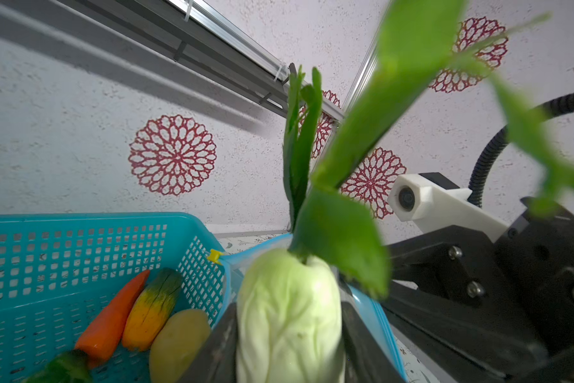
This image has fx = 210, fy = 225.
To move the yellow potato toward the middle of the image, do I slide it left or right?
(A) right
(B) left
A
After mirroring the image top-to-bottom, is the carrot on the right or left side?
(A) right
(B) left
B
Is the gripper's right side, from the camera's view, the side facing the yellow potato?
(A) yes
(B) no
B
Which vertical rule-of-thirds line is the carrot farther from: left or right?
(A) right
(B) left
A
